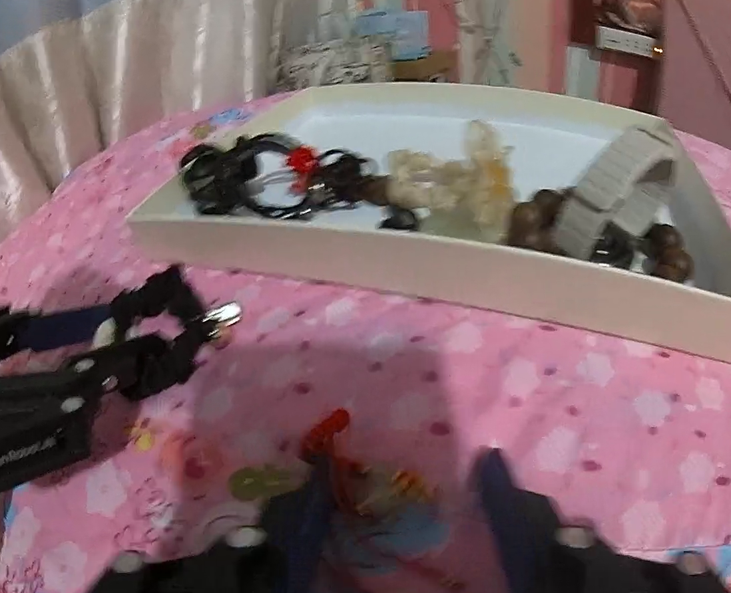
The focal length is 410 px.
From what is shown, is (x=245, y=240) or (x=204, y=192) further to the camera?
(x=204, y=192)

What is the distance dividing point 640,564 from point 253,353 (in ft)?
0.48

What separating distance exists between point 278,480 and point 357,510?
0.03 meters

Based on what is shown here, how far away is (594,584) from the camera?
50mm

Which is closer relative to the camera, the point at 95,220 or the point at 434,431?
the point at 434,431

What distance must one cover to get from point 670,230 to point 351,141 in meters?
0.24

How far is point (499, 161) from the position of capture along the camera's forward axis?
0.595 ft

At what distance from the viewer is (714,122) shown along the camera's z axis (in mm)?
629

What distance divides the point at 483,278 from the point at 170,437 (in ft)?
0.43

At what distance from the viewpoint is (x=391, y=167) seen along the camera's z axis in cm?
21.9

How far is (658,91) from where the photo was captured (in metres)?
0.69

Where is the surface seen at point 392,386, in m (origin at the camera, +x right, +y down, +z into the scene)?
(0.009, 0.031, 0.137)

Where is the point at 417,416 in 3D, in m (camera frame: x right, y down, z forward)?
(0.016, 0.038, 0.126)

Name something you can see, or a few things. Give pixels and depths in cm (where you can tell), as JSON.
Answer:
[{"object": "grey band", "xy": [614, 184]}, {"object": "tray", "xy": [474, 277], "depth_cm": 14.9}, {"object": "scrunchie", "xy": [161, 337], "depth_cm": 15.8}]

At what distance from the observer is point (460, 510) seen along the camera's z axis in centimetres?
9.9

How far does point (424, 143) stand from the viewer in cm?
29.0

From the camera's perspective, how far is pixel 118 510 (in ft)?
0.36

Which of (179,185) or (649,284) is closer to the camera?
(649,284)
